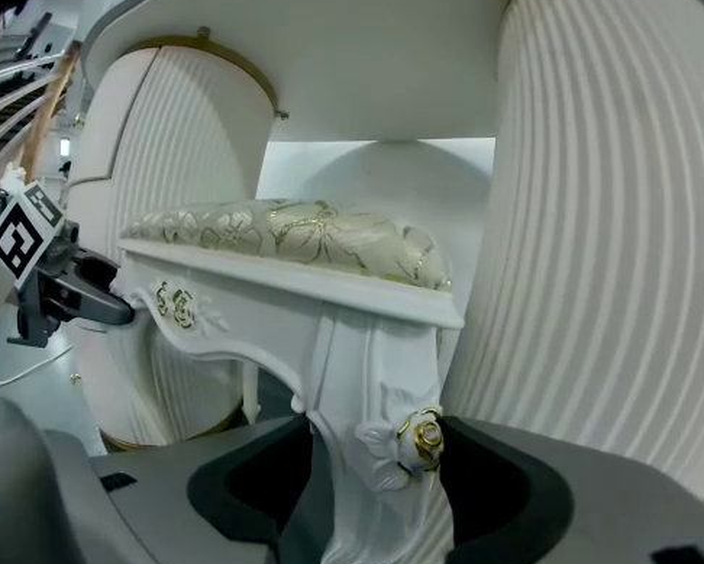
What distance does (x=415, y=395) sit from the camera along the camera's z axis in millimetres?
82

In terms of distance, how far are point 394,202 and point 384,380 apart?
21.84 inches

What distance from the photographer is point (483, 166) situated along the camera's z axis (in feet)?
1.537

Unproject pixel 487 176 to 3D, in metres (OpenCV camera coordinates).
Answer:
(0.328, -0.274, 0.465)

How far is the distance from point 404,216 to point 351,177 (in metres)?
0.202

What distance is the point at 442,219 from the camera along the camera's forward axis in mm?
519

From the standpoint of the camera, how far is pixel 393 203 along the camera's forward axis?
1.865 feet

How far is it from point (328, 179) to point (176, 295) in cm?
62.0

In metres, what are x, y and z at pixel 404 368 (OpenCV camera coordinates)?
(0.022, 0.037, 0.086)

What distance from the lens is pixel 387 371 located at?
8.5cm

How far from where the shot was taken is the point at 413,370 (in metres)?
0.086

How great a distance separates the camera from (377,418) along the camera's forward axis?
7.9 cm

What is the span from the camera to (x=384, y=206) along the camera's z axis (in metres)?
0.577

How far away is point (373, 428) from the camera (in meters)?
0.077

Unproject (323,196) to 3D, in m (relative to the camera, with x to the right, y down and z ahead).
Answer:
(-0.088, -0.259, 0.654)
